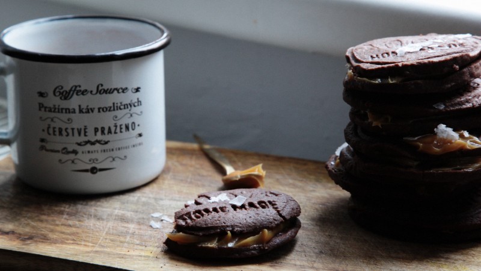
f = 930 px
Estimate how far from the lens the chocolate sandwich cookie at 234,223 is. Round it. Around 17 inches
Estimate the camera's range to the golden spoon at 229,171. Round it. Around 21 inches
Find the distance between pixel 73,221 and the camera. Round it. Around 19 inches
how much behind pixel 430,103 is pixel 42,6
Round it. Around 8 inches
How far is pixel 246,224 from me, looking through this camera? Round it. Around 17 inches
